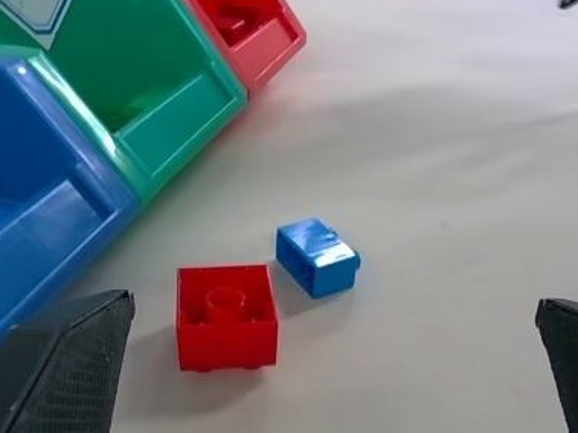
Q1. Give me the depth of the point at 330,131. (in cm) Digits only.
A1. 35.0

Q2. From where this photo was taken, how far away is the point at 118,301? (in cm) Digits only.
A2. 9.6

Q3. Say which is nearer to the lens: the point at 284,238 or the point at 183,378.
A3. point at 183,378

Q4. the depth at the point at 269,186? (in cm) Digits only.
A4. 29.5

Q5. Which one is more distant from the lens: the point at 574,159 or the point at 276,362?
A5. point at 574,159

